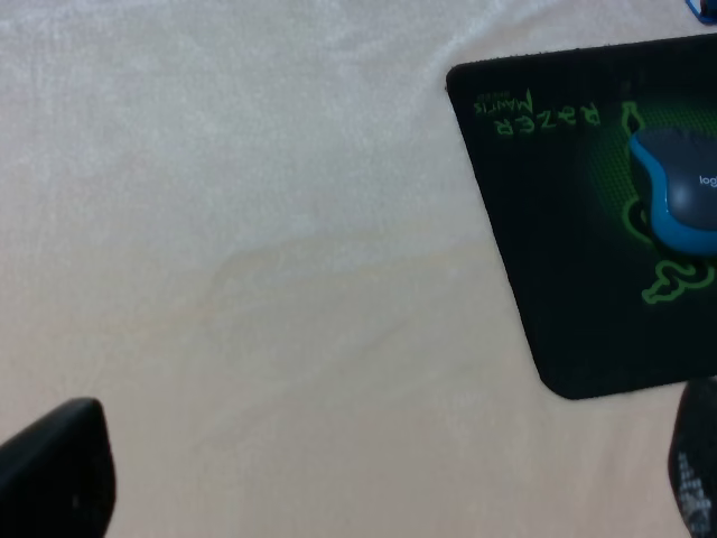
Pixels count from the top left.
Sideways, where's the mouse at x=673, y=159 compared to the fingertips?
right by 17.7cm

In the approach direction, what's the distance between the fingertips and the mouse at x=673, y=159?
28.8cm

